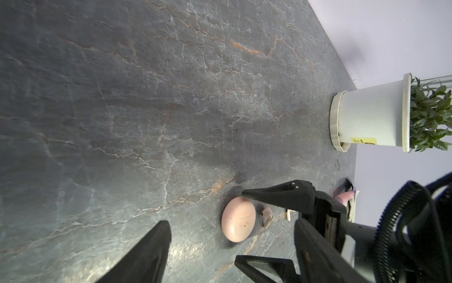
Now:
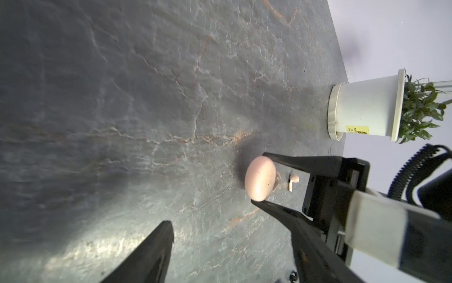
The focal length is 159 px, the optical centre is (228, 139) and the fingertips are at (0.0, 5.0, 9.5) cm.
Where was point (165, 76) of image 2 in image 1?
[127, 157]
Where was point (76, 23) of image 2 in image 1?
[29, 144]
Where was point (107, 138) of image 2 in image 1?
[71, 234]
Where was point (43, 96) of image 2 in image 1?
[2, 218]
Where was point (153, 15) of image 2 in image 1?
[108, 107]
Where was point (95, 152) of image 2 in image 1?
[59, 251]
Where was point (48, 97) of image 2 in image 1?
[7, 218]
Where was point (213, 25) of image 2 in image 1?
[176, 91]
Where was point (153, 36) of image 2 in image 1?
[110, 125]
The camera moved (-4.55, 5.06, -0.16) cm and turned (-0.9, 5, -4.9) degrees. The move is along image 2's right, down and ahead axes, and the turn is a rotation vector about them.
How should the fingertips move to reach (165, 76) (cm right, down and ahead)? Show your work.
Same point in image 1: (127, 157)
Lens distortion: small
Corrected for the turn = (127, 157) rotated by (0.9, -5, 4.9) degrees = (105, 146)
Parallax in y = 146 - 76 = 70 px
Pixels from centre = 146 - 139 = 7 px
Depth = (focal length * move down - pixels from centre * move ahead) / parallax = (159 * 5.06 - 7 * (-0.16)) / 70 = (804.54 - (-1.12)) / 70 = 805.66 / 70 = 11.5 cm
Right of the camera ≈ -4.6 cm
Down from the camera ≈ -4.3 cm
Offset = (right, down, depth) - fingertips = (-4.6, -4.3, 11.5) - (0.0, 5.0, 9.5) = (-4.6, -9.3, 2.0) cm
Is that point where the fingertips would close? no
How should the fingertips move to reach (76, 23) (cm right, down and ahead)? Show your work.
Same point in image 1: (29, 144)
Lens distortion: small
Corrected for the turn = (29, 144) rotated by (0.9, -5, 4.9) degrees = (-11, 122)
Parallax in y = 122 - 23 = 99 px
Pixels from centre = 122 - 139 = -17 px
Depth = (focal length * move down - pixels from centre * move ahead) / parallax = (159 * 5.06 - (-17) * (-0.16)) / 99 = (804.54 - 2.72) / 99 = 801.82 / 99 = 8.1 cm
Right of the camera ≈ -7.8 cm
Down from the camera ≈ -5.5 cm
Offset = (right, down, depth) - fingertips = (-7.8, -5.5, 8.1) - (0.0, 5.0, 9.5) = (-7.8, -10.5, -1.4) cm
Is that point where the fingertips would close? no
